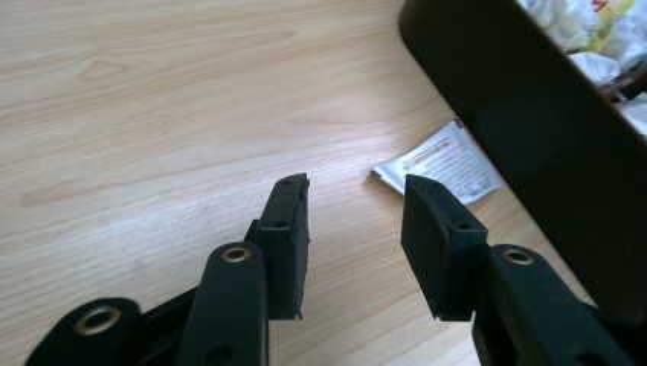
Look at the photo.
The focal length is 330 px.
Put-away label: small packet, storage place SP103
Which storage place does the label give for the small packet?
The label gives storage place SP103.
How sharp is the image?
Slightly soft and grainy
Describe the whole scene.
Two black gripper fingers reach in from the bottom of the view over a light wood-grain surface. A small white packet with printed text lies next to a dark-sided container at the right. Crumpled white and yellow material can be seen inside the container.
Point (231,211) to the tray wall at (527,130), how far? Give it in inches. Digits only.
5.6
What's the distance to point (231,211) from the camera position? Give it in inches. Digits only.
5.7
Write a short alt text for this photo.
A black gripper is open above a wooden surface, with a small white packet lying beside a dark container.
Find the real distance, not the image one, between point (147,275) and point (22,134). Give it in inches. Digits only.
3.3
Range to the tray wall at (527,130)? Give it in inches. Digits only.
6.2
